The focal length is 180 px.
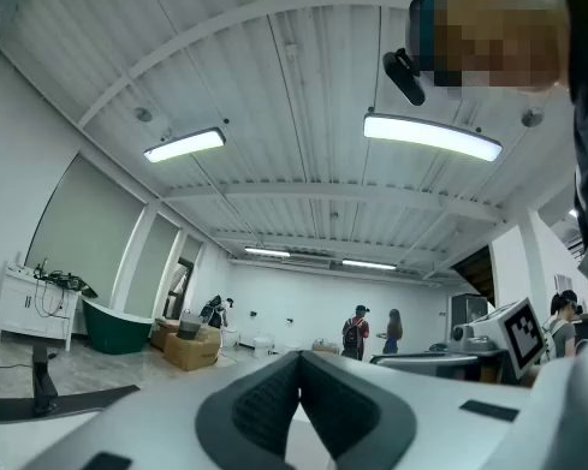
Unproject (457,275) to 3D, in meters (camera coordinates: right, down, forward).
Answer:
(4.222, 0.908, 3.626)

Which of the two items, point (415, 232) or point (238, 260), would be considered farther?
point (238, 260)

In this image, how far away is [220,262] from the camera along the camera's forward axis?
5.15m

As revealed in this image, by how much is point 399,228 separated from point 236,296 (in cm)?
477.6

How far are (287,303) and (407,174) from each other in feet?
13.94

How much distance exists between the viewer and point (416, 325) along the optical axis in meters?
3.87

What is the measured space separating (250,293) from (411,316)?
15.348 feet

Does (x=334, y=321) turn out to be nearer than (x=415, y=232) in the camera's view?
No

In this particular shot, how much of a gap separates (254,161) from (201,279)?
3.55 metres

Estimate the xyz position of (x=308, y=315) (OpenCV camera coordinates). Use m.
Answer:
(0.399, 2.201, 4.606)

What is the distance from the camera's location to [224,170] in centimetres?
248.6

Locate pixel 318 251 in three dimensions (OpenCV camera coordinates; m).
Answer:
(0.616, 0.425, 4.576)

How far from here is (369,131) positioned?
129.0 centimetres

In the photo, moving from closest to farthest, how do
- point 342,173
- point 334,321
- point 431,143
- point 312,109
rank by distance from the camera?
point 431,143 → point 312,109 → point 342,173 → point 334,321

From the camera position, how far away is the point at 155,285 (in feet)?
10.38

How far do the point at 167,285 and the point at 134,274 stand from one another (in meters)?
0.84

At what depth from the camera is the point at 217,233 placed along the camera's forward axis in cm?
452.0

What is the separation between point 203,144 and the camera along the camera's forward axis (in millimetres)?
1664

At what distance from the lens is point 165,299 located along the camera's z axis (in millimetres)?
3279

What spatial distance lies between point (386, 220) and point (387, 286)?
2.63 m

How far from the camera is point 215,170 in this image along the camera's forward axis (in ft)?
8.24

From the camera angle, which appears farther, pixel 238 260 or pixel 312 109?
pixel 238 260

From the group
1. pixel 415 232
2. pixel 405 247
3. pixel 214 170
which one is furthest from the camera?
pixel 405 247
